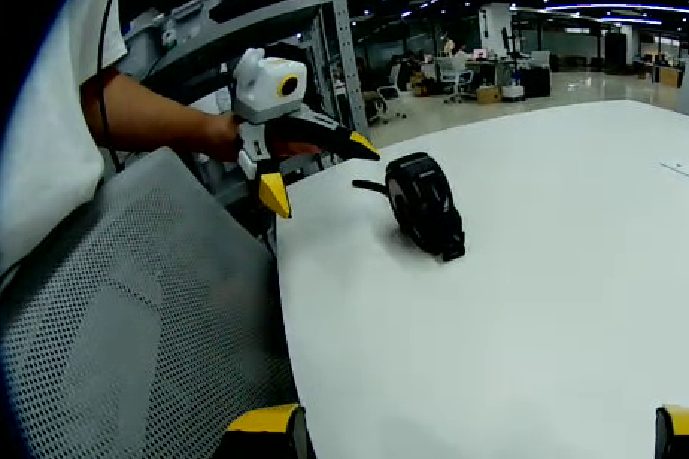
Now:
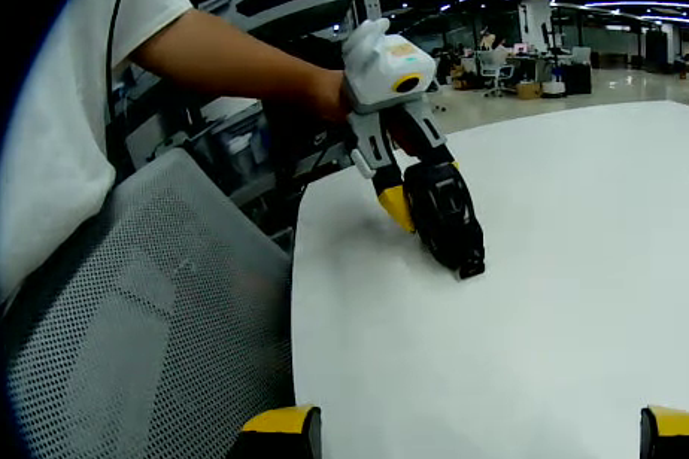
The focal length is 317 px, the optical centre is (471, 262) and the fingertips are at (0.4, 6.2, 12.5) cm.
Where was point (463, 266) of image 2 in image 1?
[444, 252]
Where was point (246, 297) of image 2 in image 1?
[234, 294]
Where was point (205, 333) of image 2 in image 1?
[197, 329]
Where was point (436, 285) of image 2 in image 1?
[418, 271]
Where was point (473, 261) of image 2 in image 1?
[454, 246]
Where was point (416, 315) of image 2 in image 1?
[403, 298]
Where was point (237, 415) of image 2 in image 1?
[231, 407]
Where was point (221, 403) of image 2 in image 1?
[214, 395]
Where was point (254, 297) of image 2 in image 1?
[241, 294]
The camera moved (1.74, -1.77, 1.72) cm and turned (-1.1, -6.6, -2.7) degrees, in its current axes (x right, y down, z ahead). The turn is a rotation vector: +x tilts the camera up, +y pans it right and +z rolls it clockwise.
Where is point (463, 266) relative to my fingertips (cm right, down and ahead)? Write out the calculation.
Match in image 1: (444, 252)
Lens distortion: small
With the camera's turn undone = (444, 252) rotated by (1.1, 6.6, 2.7) degrees = (481, 246)
Parallax in y = 246 - 266 = -20 px
Pixels from centre = 246 - 262 = -16 px
Depth = (focal length · move down - pixels from centre · move ahead) / parallax = (317 · (-1.77) - (-16) · 1.72) / (-20) = (-561.09 - (-27.52)) / (-20) = -533.57 / (-20) = 26.7 cm
Right of the camera = (x - centre x) · depth / focal length = (463 - 471) · 26.7 / 317 = -0.7 cm
Down from the camera = (y - centre y) · depth / focal length = (266 - 262) · 26.7 / 317 = 0.3 cm
Offset = (right, down, depth) - fingertips = (-0.7, 0.3, 26.7) - (0.4, 6.2, 12.5) = (-1.1, -5.9, 14.2) cm
If I closed now, would that point be between the fingertips? no
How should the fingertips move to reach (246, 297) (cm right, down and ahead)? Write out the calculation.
Match in image 1: (234, 294)
Lens distortion: too large to triangulate
Depth by eye ≈ 24.3 cm
Right of the camera ≈ -21.3 cm
Down from the camera ≈ 3.3 cm
Offset = (right, down, depth) - fingertips = (-21.3, 3.3, 24.3) - (0.4, 6.2, 12.5) = (-21.7, -2.9, 11.8) cm
If I closed now, would that point be between the fingertips? no
